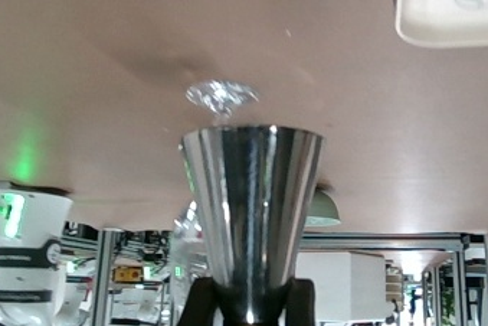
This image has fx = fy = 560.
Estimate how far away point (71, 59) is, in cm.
46.3
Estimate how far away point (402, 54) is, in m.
0.44
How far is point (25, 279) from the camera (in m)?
1.02
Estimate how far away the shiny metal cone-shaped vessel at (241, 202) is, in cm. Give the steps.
Physical span ≈ 5.0 cm
Edge pixels: (223, 310), (255, 126)
Span in pixels = √((255 − 223)² + (310 − 126)²) = 187 px
Depth = focal length × physical span / span in pixels = 560 × 5.0 / 187 = 15.0 cm
